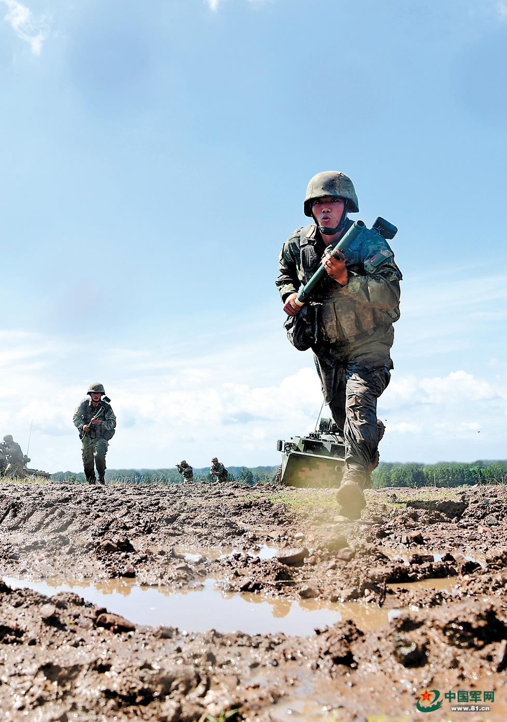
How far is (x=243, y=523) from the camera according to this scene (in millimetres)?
4820

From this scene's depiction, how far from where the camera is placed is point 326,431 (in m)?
13.1

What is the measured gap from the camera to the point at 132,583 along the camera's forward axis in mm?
2825

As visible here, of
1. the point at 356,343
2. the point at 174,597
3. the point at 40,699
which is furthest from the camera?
the point at 356,343

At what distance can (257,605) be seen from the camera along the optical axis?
238cm

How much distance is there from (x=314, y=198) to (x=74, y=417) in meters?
9.46

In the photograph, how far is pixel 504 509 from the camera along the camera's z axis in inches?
200

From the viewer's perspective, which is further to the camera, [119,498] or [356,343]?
[119,498]

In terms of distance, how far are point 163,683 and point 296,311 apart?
376 cm

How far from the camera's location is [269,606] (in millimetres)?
2371

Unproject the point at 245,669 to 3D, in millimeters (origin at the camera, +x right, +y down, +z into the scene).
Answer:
(-25, 944, 1670)

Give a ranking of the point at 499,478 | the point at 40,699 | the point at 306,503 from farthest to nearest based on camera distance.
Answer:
the point at 499,478, the point at 306,503, the point at 40,699

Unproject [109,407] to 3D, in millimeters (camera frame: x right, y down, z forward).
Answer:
(-3477, 1120, 12954)

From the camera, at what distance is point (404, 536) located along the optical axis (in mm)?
3635

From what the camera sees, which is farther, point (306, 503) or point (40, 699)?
point (306, 503)

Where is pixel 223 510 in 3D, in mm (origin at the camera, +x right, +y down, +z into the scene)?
(-308, 1526, 5551)

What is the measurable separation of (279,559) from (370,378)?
2053mm

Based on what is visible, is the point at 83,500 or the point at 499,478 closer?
the point at 83,500

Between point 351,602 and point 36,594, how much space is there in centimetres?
139

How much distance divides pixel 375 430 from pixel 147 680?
10.4 ft

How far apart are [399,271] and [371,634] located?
11.1 ft

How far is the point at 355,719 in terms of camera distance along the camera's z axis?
1373 mm

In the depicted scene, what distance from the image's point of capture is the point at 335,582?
102 inches
